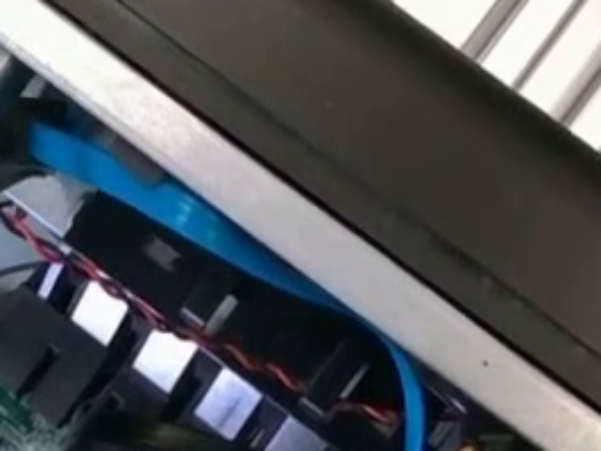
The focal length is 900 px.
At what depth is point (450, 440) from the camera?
22.8cm

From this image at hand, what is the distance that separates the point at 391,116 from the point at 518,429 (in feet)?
0.192

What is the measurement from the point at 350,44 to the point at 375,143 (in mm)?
18

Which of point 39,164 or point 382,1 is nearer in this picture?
point 382,1

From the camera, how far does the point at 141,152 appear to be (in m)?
0.170

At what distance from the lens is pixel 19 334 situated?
242 mm

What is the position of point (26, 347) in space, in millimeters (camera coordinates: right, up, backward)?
(-72, -33, -242)

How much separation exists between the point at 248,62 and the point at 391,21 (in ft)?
0.087

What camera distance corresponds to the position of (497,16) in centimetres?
32.9

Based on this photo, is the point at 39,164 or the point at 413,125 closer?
the point at 413,125

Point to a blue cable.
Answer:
(234, 245)

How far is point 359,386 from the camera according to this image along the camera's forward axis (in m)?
0.218

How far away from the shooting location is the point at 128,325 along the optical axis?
237 millimetres

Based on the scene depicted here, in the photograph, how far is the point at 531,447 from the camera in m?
0.152

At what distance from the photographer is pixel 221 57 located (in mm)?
160

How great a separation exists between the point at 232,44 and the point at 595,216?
70 millimetres

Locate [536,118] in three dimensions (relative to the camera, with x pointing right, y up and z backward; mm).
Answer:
(42, 19, -158)
